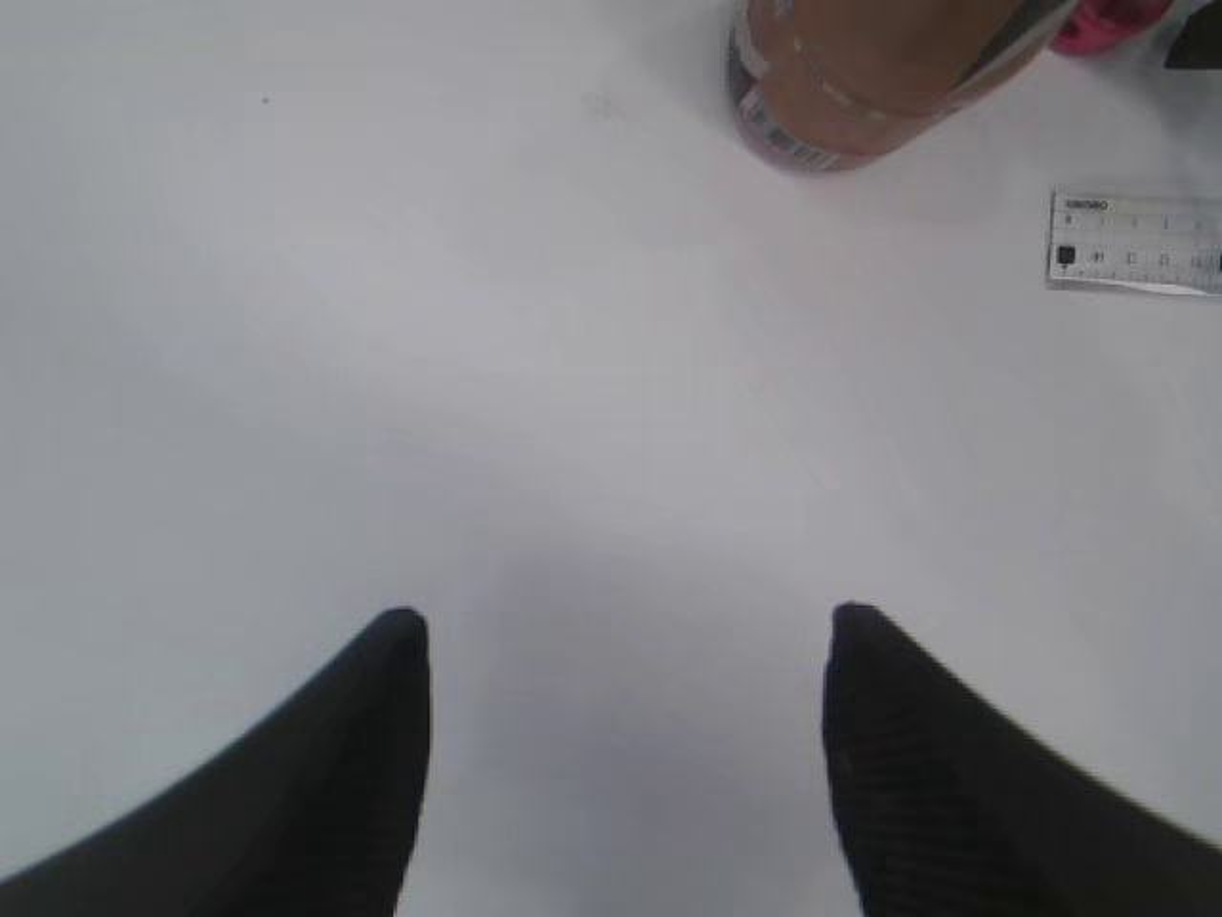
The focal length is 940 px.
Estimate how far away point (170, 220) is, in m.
0.25
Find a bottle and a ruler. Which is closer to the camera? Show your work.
Bottle: pixel (837, 81), depth ≈ 20.7 cm
Ruler: pixel (1110, 239), depth ≈ 28.5 cm
Depths: 20.7 < 28.5
Closer to the camera: bottle
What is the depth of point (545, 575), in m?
0.27
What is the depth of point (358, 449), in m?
0.26
